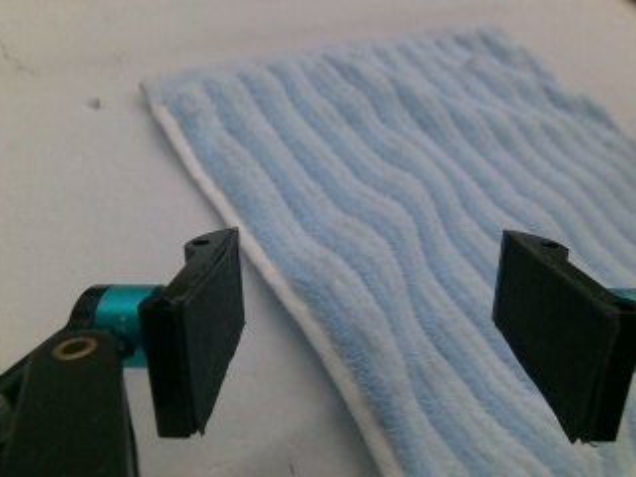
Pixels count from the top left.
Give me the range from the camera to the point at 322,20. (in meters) 0.267 m, roughly.
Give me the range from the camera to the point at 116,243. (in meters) 0.146 m, roughly.
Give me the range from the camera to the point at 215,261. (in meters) 0.084 m, roughly.
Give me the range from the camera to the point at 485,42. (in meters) 0.304 m, roughly.
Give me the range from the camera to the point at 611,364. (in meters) 0.068 m, roughly.
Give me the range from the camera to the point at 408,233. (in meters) 0.179 m, roughly.
